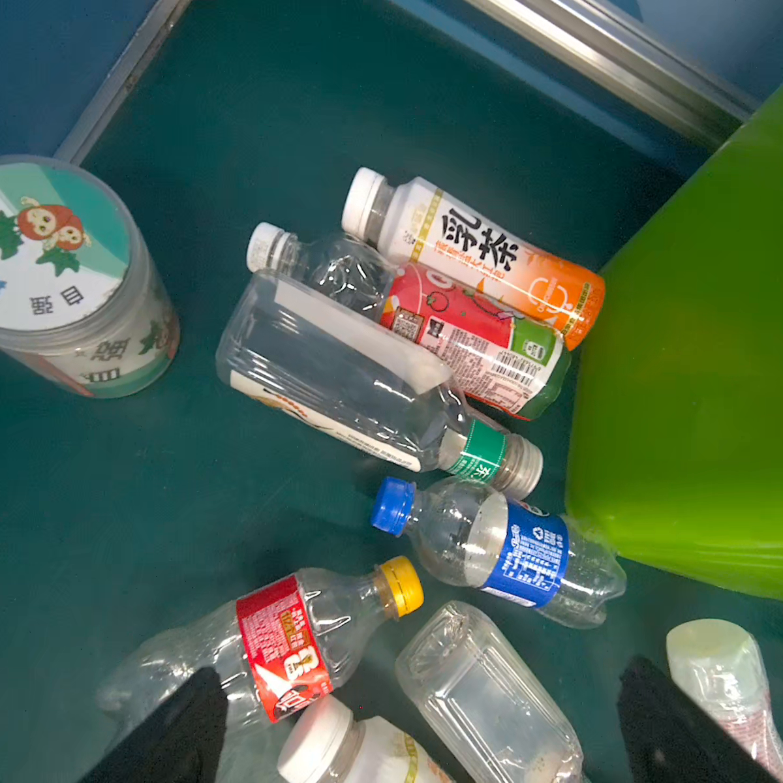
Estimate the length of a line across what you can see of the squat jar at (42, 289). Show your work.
True size: about 8.2 cm
Endpoints: (5, 352), (105, 184)
Size in the image = sqrt((105 - 5)^2 + (352 - 184)^2) = 196 px
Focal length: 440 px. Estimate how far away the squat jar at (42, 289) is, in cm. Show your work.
Distance = focal length * true size / size in the image = 440 * 8.2 / 196 = 18.4 cm
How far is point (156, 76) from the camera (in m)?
0.313
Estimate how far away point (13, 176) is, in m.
0.191
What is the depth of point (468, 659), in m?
0.225
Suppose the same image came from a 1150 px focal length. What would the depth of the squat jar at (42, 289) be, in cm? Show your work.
Distance = focal length * true size / size in the image = 1150 * 8.2 / 196 = 48.1 cm
